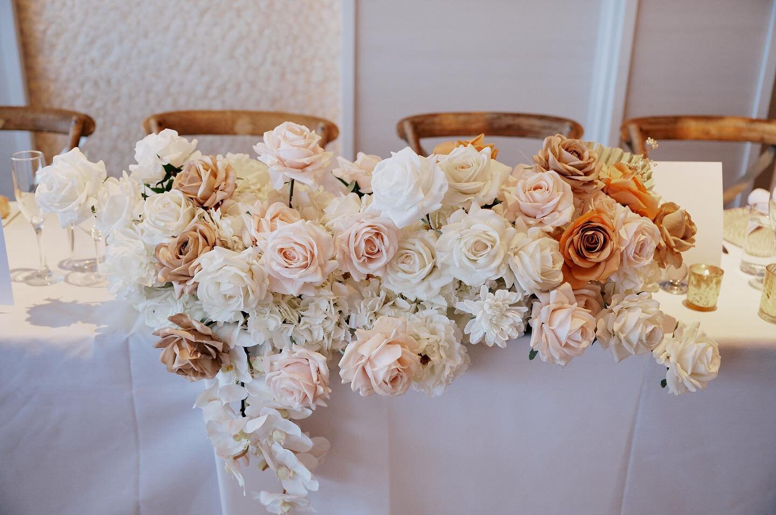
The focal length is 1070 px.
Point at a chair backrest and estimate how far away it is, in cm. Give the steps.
Position in the image: (236, 122)
Edges: (144, 121), (335, 125)
Span in the image = √((335 − 144)² + (125 − 121)²) = 191 px
Actual span ≈ 42.9 cm
Depth = focal length × actual span / span in the image = 1070 × 42.9 / 191 = 240.3 cm
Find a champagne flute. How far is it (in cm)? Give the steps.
Position in the image: (31, 209)
Edges: (23, 150), (43, 285)
Span in the image = √((43 − 23)² + (285 − 150)²) = 136 px
Actual span ≈ 20.6 cm
Depth = focal length × actual span / span in the image = 1070 × 20.6 / 136 = 162.1 cm
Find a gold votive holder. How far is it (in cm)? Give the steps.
Position in the image: (704, 287)
Edges: (699, 310), (708, 265)
Span in the image = √((708 − 699)² + (310 − 265)²) = 46 px
Actual span ≈ 7.1 cm
Depth = focal length × actual span / span in the image = 1070 × 7.1 / 46 = 165.2 cm
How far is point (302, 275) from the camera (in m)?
1.287
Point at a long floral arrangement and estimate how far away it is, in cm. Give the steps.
Position in the image: (376, 271)
Edges: (106, 271), (679, 262)
Span in the image = √((679 − 106)² + (271 − 262)²) = 573 px
Actual span ≈ 72.8 cm
Depth = focal length × actual span / span in the image = 1070 × 72.8 / 573 = 135.9 cm
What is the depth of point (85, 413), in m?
1.501
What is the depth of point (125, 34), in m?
3.003
